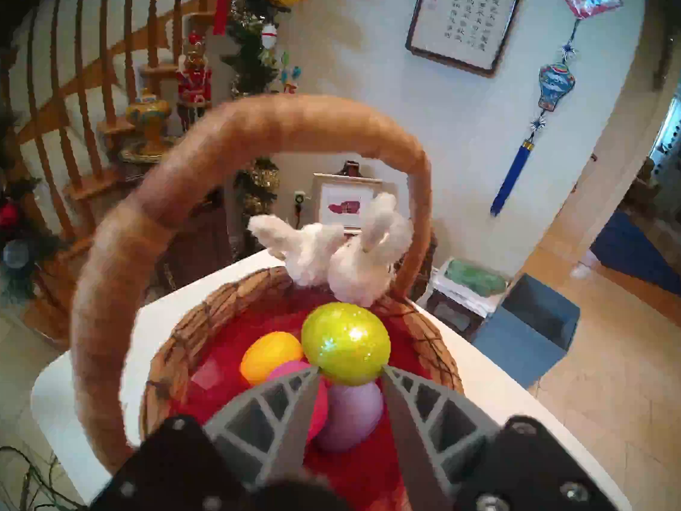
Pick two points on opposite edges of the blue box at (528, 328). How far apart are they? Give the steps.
Actual size ≈ 32.4 cm
Opposite edges: (500, 306), (563, 356)
Size in the image = √((563 − 500)² + (356 − 306)²) = 80 px
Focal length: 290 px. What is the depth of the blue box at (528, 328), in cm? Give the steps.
Distance = focal length × actual size / size in the image = 290 × 32.4 / 80 = 117.5 cm
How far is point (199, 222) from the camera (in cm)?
101.1
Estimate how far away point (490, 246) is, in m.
1.374
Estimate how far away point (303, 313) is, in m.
0.286
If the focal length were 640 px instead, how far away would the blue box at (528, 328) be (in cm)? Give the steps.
Distance = focal length × actual size / size in the image = 640 × 32.4 / 80 = 259.2 cm
